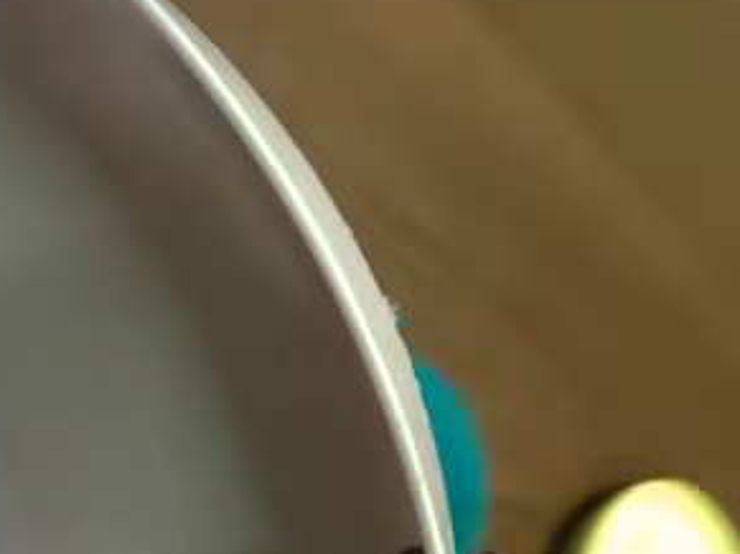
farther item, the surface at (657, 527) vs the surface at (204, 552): The surface at (657, 527).
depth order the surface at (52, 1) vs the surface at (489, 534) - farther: The surface at (489, 534).
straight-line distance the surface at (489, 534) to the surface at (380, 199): 165 mm.
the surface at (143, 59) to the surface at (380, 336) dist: 42 mm.
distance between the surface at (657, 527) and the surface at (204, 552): 368 mm.
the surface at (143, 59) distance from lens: 99 mm.
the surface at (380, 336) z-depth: 95 mm.
